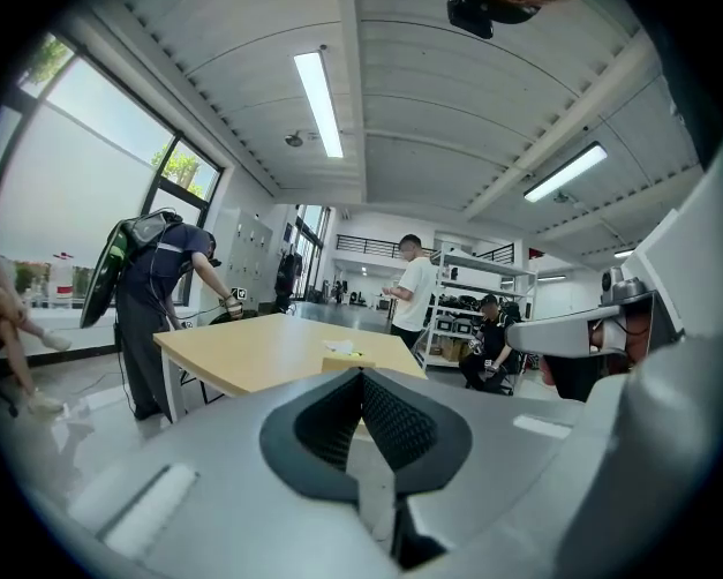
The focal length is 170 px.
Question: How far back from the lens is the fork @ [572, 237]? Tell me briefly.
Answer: I don't see the fork anywhere in the frame.

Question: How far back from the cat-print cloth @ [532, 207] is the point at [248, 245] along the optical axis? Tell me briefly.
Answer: I can't see the cat-print cloth here.

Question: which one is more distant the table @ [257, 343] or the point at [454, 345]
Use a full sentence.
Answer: Between the table @ [257, 343] and the point at [454, 345], the one lying at greater depth is the point at [454, 345].

